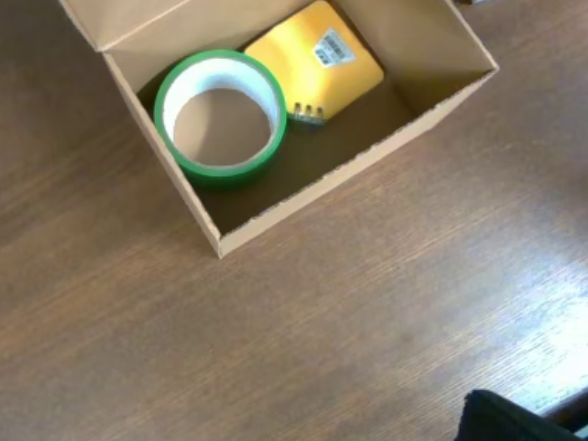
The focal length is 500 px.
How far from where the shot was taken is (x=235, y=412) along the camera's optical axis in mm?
358

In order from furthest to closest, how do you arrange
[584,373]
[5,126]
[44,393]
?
[584,373] > [5,126] > [44,393]

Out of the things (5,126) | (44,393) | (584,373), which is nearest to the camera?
(44,393)

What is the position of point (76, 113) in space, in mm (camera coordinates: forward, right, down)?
(377, -170, -84)

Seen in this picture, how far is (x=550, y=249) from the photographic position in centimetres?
40.6

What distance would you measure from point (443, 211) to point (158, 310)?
0.227 metres

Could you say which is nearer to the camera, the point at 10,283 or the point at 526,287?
the point at 10,283

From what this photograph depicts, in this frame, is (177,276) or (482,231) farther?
(482,231)

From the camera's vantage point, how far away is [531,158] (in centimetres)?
41.6

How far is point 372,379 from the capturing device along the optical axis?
0.374 meters

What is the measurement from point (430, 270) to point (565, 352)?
0.114 metres

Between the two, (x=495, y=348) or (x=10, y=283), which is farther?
(x=495, y=348)

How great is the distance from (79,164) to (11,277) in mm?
100

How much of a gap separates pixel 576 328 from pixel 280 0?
326 millimetres

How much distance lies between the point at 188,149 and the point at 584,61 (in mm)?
319

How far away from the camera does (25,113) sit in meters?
0.372

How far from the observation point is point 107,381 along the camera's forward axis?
349 mm

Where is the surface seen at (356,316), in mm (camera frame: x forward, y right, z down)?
(380, 45, 71)

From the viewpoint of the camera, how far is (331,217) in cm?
38.9

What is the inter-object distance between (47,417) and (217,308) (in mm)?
148

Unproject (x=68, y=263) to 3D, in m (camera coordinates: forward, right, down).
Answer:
(0.358, -0.170, 0.032)

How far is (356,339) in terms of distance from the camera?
1.238ft

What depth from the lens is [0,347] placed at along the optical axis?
0.342m
